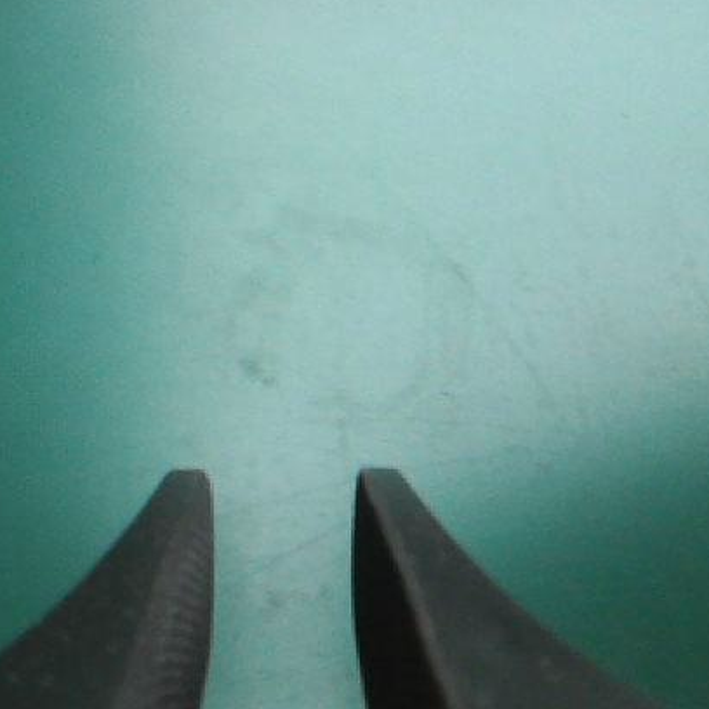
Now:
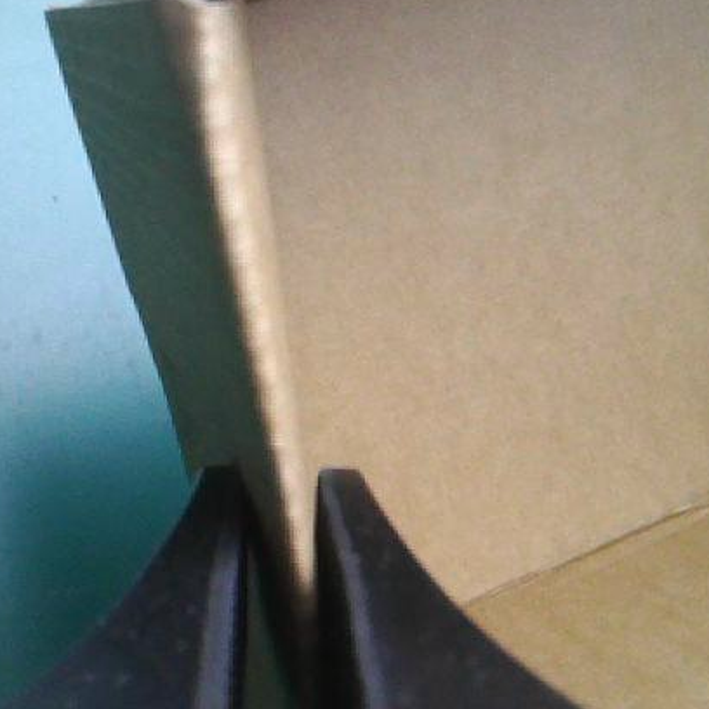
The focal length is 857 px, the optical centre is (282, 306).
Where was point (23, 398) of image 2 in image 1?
[619, 313]
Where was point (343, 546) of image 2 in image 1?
on the gripper
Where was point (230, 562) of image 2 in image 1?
on the gripper
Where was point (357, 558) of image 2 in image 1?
on the gripper
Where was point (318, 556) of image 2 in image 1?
on the gripper
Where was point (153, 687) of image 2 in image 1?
on the gripper
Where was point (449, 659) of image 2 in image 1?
on the gripper
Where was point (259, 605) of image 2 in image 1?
on the gripper
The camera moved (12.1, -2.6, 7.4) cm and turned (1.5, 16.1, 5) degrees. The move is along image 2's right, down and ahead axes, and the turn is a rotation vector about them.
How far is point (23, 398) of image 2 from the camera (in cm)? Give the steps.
In image 1: (619, 313)
Lens distortion: small
With the camera's turn undone = (619, 313) rotated by (-1.5, -16.1, -5) degrees = (363, 317)
Disparity in x = 363 - 23 = 340 px
Pixels from centre = 363 - 282 = 81 px
Depth = (focal length · move right - pixels from centre · move ahead) / disparity = (857 · 12.1 - 81 · 7.4) / 340 = (10369.7 - 599.4) / 340 = 9770.3 / 340 = 28.7 cm
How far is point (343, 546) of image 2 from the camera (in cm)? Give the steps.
In image 1: it moves with the camera, so can't triangulate
Depth ≈ 9.3 cm
